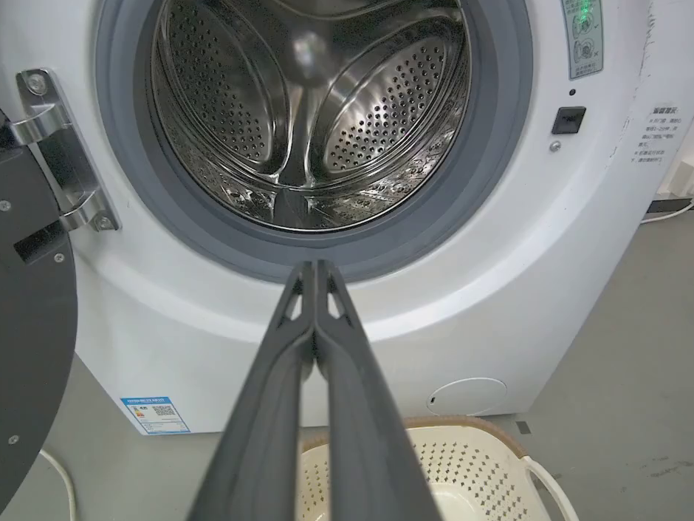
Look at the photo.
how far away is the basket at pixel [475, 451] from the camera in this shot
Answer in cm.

approx. 46.4cm

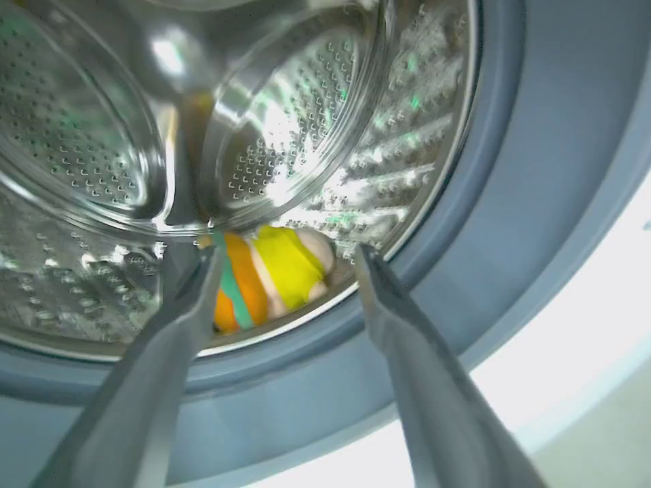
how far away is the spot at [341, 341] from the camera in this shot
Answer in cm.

approx. 24.8cm

